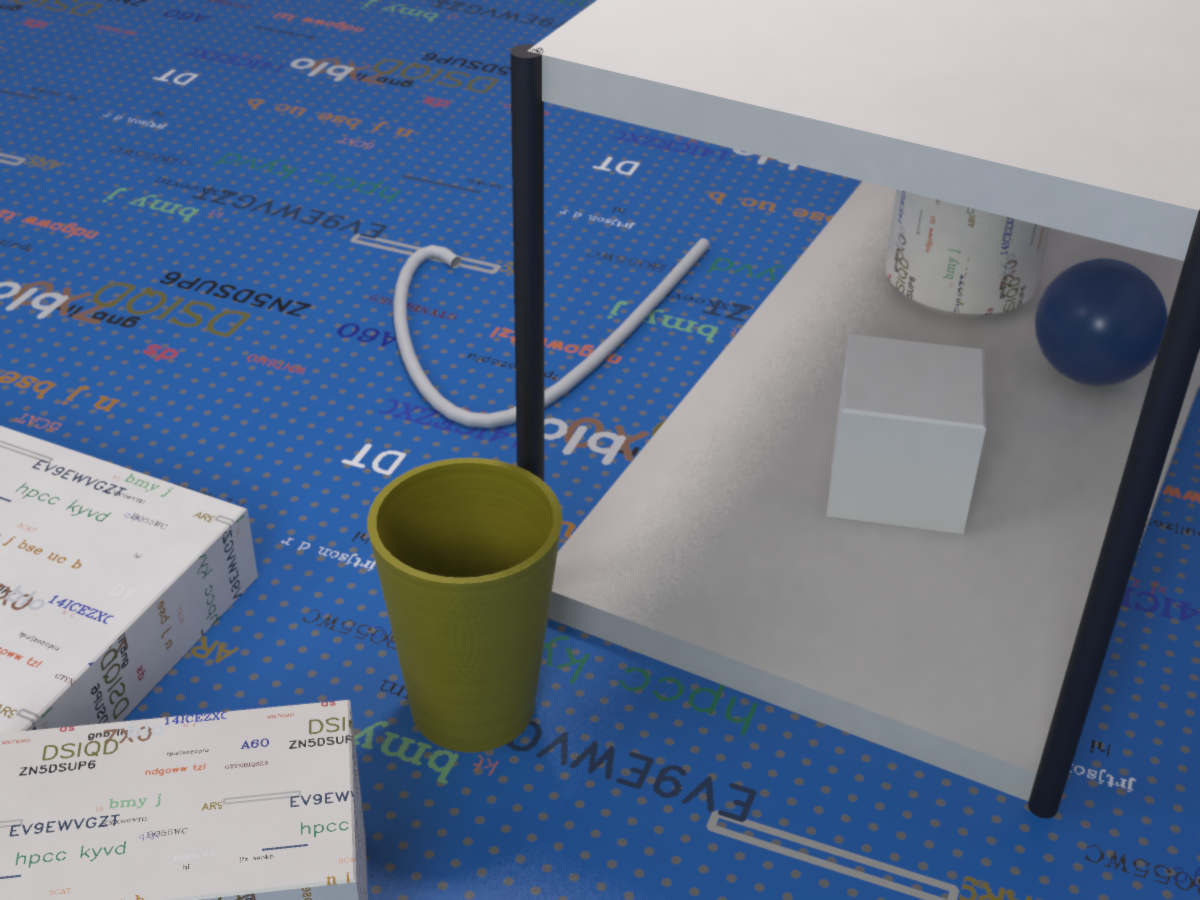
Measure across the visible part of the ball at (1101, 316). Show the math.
Physical span ~ 5.8 cm
Edge pixels: (1082, 383), (1117, 260)
Span in the image = sqrt((1117 - 1082)**2 + (383 - 260)**2) = 128 px
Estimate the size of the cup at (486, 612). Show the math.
Physical span ~ 10.6 cm
Edge pixels: (450, 459), (516, 737)
Span in the image = sqrt((516 - 450)**2 + (737 - 459)**2) = 286 px
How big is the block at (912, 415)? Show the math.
Physical span ~ 7.8 cm
Edge pixels: (898, 525), (922, 342)
Span in the image = sqrt((922 - 898)**2 + (525 - 342)**2) = 185 px
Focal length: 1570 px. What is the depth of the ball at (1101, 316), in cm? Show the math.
Distance from the camera = focal length * physical span / span in the image = 1570 * 5.8 / 128 = 71.1 cm
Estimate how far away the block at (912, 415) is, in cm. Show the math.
Distance from the camera = focal length * physical span / span in the image = 1570 * 7.8 / 185 = 66.2 cm
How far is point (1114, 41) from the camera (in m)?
0.503
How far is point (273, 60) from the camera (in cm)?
105.1
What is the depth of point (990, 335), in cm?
77.6
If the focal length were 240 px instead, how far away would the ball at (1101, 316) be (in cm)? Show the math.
Distance from the camera = focal length * physical span / span in the image = 240 * 5.8 / 128 = 10.9 cm
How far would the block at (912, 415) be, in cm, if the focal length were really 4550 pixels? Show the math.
Distance from the camera = focal length * physical span / span in the image = 4550 * 7.8 / 185 = 191.8 cm
